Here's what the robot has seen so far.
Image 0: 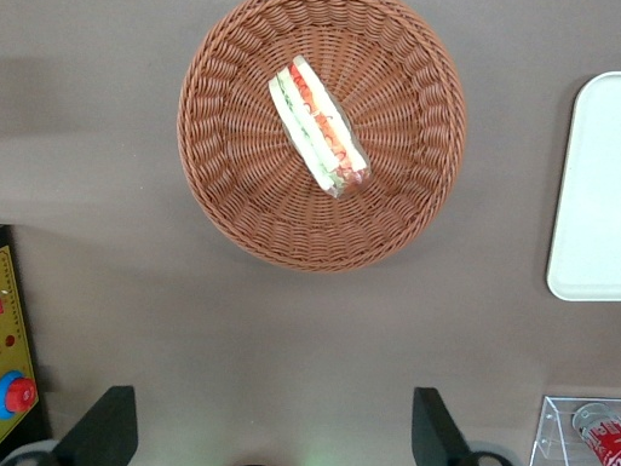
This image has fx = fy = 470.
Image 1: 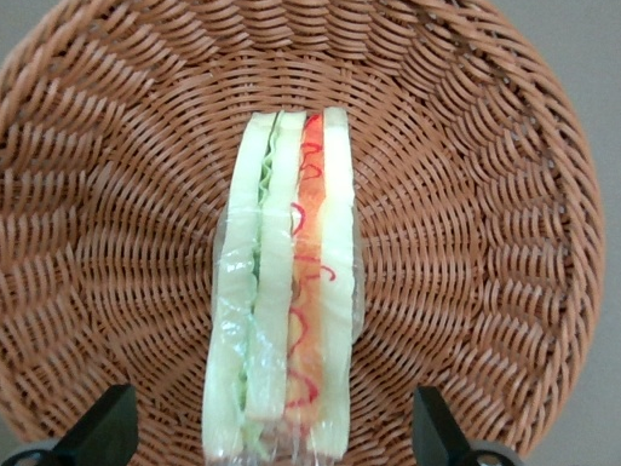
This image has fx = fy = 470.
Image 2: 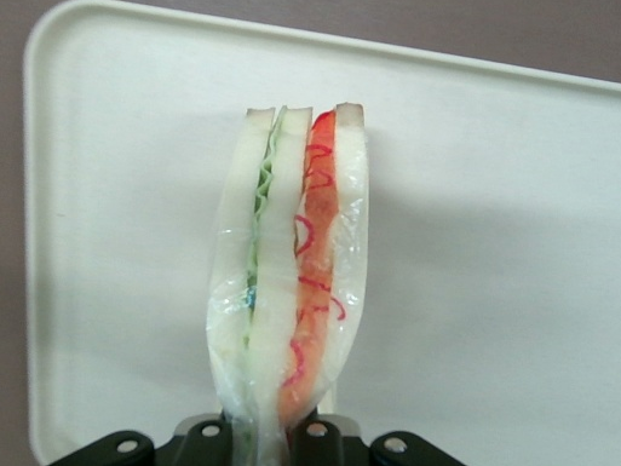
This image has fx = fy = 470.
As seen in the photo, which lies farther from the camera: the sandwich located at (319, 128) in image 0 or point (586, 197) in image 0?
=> Point (586, 197) in image 0
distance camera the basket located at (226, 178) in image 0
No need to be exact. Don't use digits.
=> Fifty-three centimetres
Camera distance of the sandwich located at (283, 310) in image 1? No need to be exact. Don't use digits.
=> Sixteen centimetres
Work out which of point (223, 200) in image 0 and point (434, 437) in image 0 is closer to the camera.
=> Point (434, 437) in image 0
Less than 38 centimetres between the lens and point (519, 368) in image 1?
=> Yes
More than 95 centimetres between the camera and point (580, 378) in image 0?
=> No
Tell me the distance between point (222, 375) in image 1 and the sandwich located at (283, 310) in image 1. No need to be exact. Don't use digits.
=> Three centimetres
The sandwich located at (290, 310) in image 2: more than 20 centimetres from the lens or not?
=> No
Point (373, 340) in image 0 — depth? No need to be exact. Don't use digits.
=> Sixty-one centimetres
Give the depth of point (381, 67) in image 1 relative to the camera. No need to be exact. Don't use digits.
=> Twenty-four centimetres
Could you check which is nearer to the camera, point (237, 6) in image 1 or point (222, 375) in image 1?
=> Point (222, 375) in image 1
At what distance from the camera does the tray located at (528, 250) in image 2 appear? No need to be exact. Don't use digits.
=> Twenty-four centimetres
